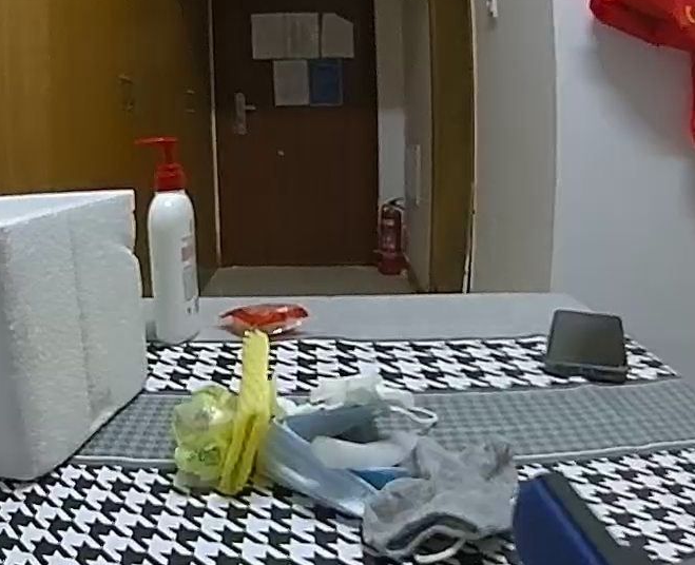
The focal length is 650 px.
Please verify whether the lens is less than 1.6m from pixel (x=488, y=197).
No.
Depth of pixel (x=382, y=8) from the viewer?
3.89m.
Pixel (x=498, y=313) is how far from the camera?
0.72m.
What depth does the camera see pixel (x=642, y=300) at?
1.59m.
quick q: pixel (x=567, y=323) under 0.3m from the cam?
No.
Please determine whether pixel (x=117, y=258) is closer to the camera than pixel (x=421, y=138).
Yes.
